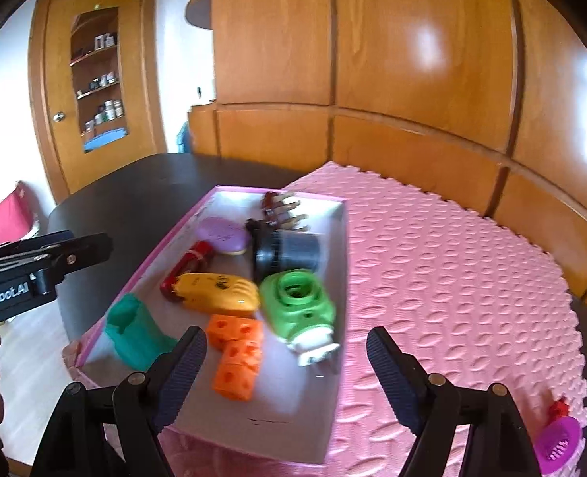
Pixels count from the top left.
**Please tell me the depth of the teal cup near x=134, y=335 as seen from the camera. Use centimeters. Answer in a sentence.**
The z-distance from the camera to the teal cup near x=134, y=335 is 12.2 centimetres.

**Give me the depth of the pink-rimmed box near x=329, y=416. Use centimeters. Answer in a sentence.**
Along the camera's viewing axis, the pink-rimmed box near x=329, y=416 is 12.2 centimetres out.

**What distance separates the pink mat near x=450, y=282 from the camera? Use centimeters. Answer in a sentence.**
The distance from the camera to the pink mat near x=450, y=282 comes out to 24.3 centimetres.

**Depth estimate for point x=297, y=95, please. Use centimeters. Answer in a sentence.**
The distance between the lens and point x=297, y=95 is 50.4 centimetres.

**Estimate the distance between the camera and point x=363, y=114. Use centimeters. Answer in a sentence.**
The z-distance from the camera to point x=363, y=114 is 45.2 centimetres.

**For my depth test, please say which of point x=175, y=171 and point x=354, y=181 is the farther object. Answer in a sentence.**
For point x=175, y=171 versus point x=354, y=181, the deeper object is point x=175, y=171.

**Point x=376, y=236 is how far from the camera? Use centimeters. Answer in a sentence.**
Point x=376, y=236 lies at roughly 30.7 centimetres from the camera.

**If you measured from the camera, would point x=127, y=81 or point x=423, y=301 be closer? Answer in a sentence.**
Between point x=127, y=81 and point x=423, y=301, the one that comes first in depth is point x=423, y=301.

